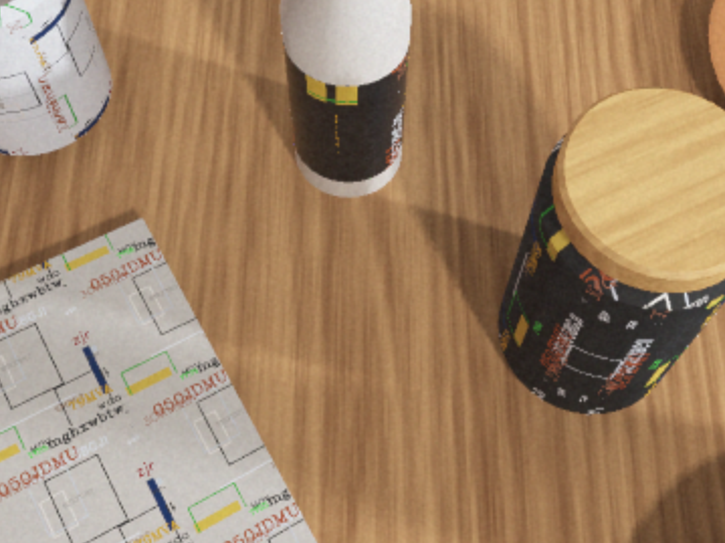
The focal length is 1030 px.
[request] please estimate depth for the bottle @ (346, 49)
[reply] ~401 mm.
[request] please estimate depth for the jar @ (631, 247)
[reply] ~330 mm.
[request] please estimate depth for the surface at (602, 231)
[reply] ~332 mm.
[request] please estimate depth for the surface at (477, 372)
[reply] ~470 mm.
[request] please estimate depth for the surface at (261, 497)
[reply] ~436 mm.
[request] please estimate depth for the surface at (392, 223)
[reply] ~501 mm.
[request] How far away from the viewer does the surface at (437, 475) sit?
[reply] ~451 mm.
